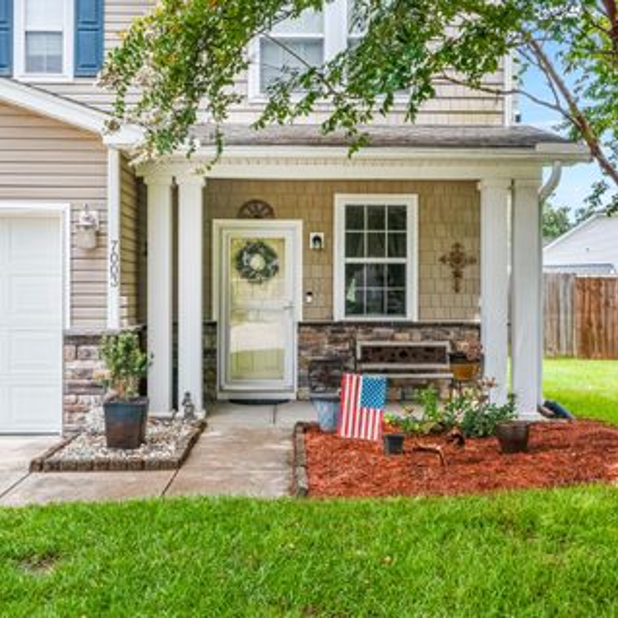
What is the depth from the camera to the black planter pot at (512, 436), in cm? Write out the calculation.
Edge pixels: (495, 435), (529, 435)
True size across the view ≈ 27.9 cm
Size in the image = 529 − 495 = 34 px
Focal length ≈ 700 px
Depth = focal length × true size ÷ size in the image = 700 × 27.9 ÷ 34 = 574.4 cm
